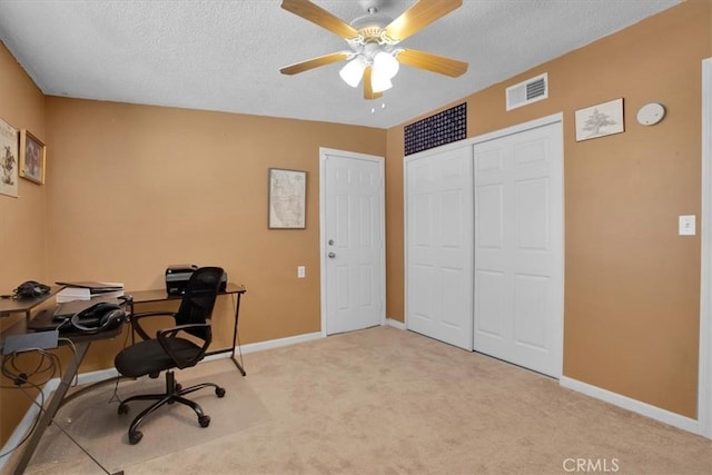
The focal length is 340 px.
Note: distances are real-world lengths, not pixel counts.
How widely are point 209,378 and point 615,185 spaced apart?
133 inches

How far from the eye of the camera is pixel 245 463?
1802mm

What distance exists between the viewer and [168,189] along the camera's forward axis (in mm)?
3197

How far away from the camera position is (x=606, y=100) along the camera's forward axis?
7.66 feet

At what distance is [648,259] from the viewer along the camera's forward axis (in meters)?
2.16

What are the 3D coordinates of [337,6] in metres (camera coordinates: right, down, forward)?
(-0.10, -1.28, 1.90)

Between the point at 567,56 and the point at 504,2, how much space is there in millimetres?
963

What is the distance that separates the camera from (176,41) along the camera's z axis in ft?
7.13

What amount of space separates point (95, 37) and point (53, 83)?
919 mm

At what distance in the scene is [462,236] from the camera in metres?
3.43

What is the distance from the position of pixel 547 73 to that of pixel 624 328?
6.33 feet

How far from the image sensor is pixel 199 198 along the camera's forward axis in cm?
332

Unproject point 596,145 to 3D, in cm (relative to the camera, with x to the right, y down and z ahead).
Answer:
(168, -64, 240)

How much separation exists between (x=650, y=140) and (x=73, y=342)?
3.46 metres

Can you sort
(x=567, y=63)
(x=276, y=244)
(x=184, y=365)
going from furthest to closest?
(x=276, y=244)
(x=567, y=63)
(x=184, y=365)

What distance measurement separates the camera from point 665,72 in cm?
207

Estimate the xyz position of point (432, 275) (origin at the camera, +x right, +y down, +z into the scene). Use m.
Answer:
(0.84, 0.42, 3.80)

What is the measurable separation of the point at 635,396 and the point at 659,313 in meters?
0.57

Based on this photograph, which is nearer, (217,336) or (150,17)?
(150,17)

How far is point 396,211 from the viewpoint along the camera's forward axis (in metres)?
4.25

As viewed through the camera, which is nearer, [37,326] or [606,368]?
[37,326]

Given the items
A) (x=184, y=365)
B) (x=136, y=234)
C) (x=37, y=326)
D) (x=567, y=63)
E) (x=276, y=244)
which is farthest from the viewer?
(x=276, y=244)

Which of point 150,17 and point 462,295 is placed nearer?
point 150,17
